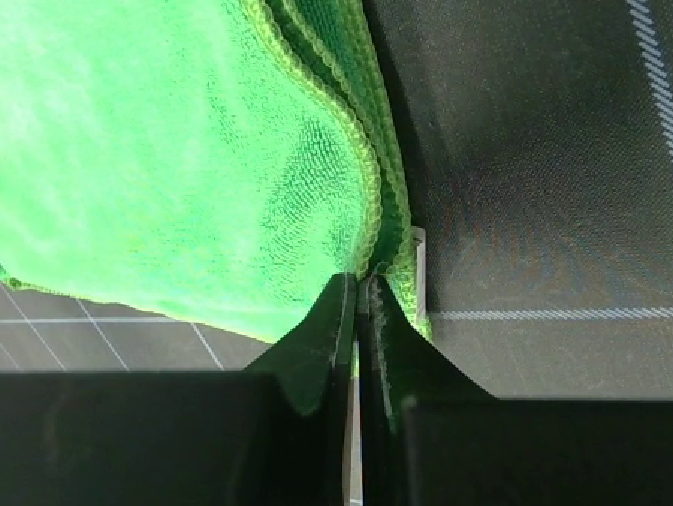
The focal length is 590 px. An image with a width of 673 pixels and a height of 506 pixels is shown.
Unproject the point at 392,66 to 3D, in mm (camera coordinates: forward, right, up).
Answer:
(136, 13, 44)

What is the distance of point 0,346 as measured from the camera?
1.656 ft

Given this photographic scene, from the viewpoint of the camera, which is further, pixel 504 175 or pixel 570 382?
pixel 570 382

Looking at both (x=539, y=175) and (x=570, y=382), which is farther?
(x=570, y=382)

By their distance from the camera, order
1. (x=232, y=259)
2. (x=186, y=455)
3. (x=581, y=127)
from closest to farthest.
(x=186, y=455)
(x=581, y=127)
(x=232, y=259)

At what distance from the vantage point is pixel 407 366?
0.09m

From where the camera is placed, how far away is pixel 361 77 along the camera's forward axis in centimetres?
13.5

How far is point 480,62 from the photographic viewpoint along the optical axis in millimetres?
123

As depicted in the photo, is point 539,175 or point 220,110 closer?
point 539,175

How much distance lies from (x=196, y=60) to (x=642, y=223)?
114mm

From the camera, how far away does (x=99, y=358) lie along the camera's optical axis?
0.38 m

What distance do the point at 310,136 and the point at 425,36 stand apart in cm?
3.6

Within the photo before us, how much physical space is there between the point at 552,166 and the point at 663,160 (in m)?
0.02

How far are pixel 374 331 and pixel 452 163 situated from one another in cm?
5.6

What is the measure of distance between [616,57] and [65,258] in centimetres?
25.1

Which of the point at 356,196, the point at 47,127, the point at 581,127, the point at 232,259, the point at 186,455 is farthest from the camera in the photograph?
the point at 47,127

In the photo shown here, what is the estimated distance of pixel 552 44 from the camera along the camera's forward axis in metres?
0.11

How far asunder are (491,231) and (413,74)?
1.73 inches

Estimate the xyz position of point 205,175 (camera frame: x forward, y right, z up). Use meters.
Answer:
(0.179, -0.039, 0.023)

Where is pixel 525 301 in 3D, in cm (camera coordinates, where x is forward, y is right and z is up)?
(15.4, 5.0, -1.3)

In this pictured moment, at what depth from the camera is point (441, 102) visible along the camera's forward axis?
13.4 cm

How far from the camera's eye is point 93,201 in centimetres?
23.2

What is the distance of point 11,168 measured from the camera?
0.859 ft
